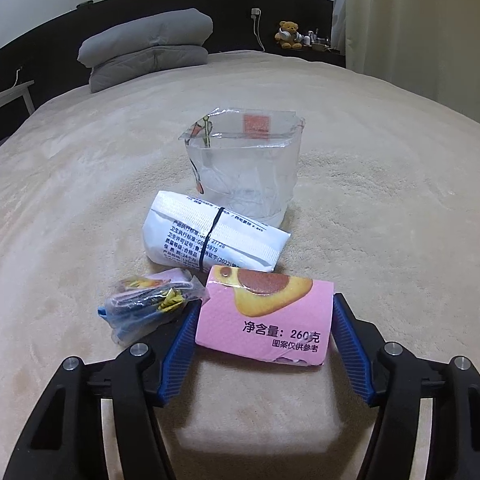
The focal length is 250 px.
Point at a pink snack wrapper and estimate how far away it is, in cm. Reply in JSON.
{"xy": [267, 316], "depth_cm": 10.3}
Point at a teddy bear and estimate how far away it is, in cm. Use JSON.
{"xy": [287, 35], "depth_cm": 142.1}
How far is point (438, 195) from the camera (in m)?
0.21
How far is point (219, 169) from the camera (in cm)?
12.8
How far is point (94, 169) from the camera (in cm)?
22.3
